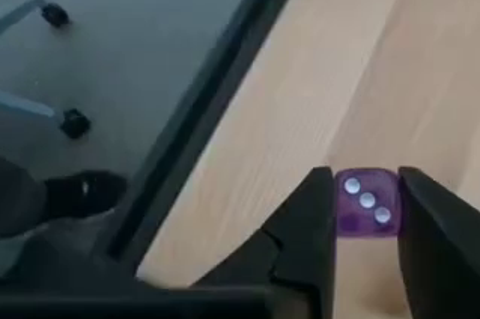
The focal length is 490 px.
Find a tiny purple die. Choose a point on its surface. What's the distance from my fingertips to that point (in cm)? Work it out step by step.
Where the fingertips would meet: pixel (363, 190), depth: about 10.9 cm
Tiny purple die: pixel (367, 190), depth: about 10.5 cm
Ahead = object depth - fingertip depth = 10.5 - 10.9 = -0.4 cm
Right of the fingertips: about 0.1 cm
Down from the fingertips: about -0.1 cm
Distance = sqrt(ahead^2 + right^2 + down^2) = sqrt((-0.4)^2 + 0.1^2 + (-0.1)^2) = 0.4 cm
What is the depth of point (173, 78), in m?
1.285
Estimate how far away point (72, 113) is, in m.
1.230
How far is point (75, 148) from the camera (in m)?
1.222
